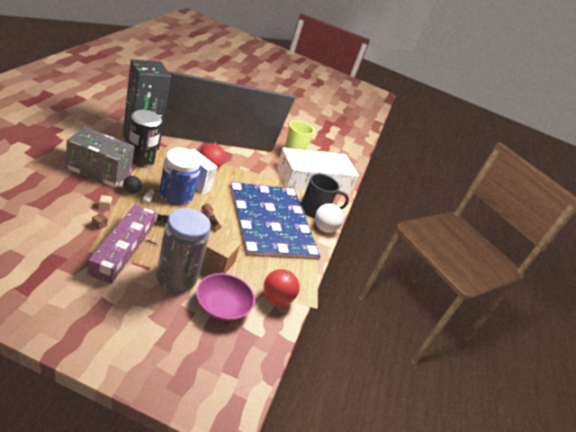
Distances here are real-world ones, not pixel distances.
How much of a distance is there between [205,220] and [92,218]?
257mm

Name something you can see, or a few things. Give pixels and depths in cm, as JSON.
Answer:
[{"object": "block", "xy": [220, 253], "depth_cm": 94.5}]

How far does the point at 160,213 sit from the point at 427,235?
4.562 ft

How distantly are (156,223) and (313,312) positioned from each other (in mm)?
1309

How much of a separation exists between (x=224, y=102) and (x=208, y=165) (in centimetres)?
20.0

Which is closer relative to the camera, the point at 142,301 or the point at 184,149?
the point at 142,301

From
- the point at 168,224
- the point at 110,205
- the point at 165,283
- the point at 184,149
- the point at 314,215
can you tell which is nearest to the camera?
the point at 168,224

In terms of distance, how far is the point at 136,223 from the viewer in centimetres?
96.5

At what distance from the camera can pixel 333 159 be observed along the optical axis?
1347mm

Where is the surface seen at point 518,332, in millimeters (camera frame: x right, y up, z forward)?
(1173, -592, 2528)

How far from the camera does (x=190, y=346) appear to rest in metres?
0.830

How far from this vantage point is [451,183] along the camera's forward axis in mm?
3623

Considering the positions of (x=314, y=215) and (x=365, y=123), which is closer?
(x=314, y=215)

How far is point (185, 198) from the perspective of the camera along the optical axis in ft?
3.588

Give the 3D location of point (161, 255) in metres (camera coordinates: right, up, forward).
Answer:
(-0.223, -0.069, 0.879)

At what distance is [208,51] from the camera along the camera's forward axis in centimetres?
184.6

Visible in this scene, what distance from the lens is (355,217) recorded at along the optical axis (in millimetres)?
2906

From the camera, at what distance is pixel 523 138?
4.844 metres
